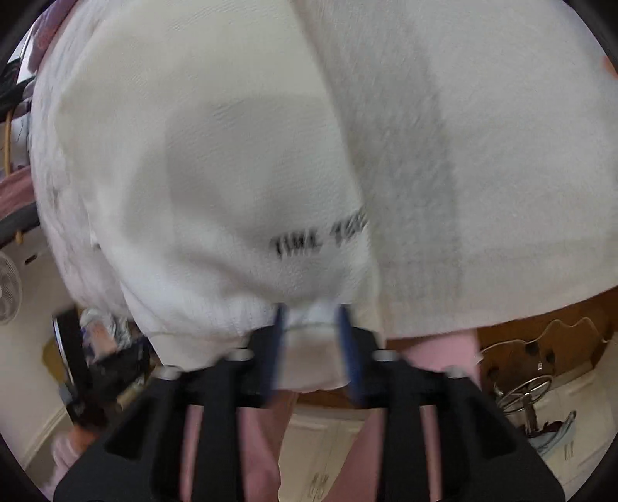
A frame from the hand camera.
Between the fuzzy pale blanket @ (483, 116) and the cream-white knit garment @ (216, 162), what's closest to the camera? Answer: fuzzy pale blanket
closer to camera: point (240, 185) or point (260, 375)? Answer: point (260, 375)
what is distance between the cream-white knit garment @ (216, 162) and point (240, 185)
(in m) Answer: 0.017
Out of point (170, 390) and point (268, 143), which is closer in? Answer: point (170, 390)
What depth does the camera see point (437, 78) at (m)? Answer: 0.070
